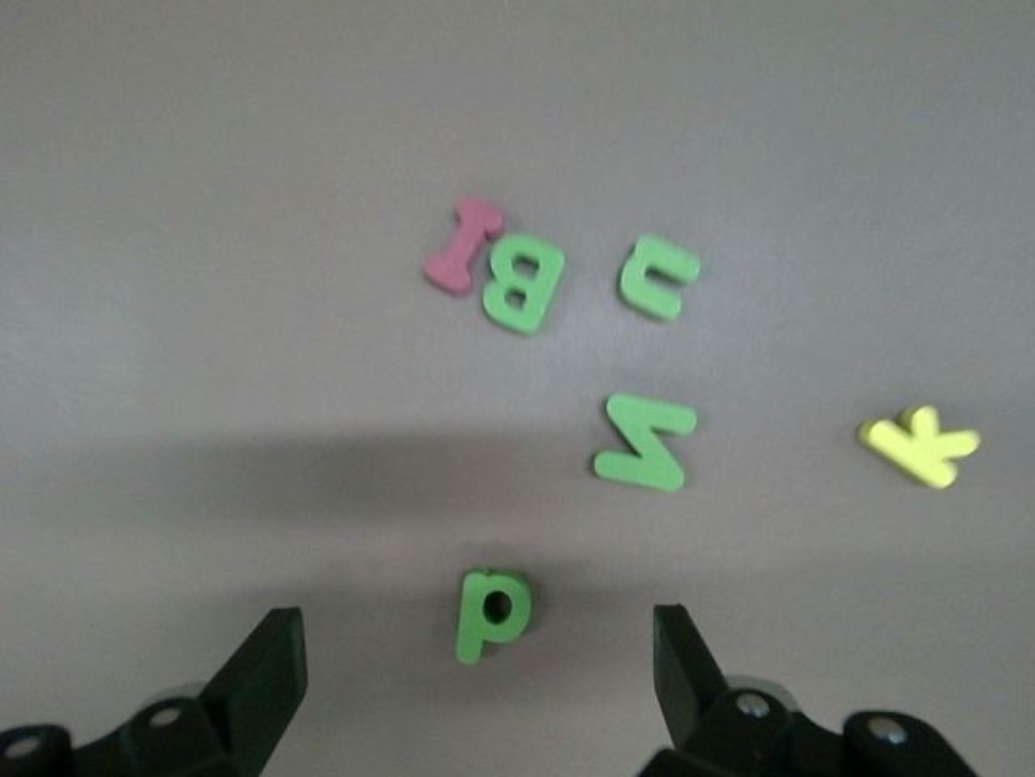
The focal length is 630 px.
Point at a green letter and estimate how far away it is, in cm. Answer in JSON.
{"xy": [534, 290], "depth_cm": 21.6}
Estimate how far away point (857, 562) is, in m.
0.22
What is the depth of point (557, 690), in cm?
22.2
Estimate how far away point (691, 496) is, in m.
0.22
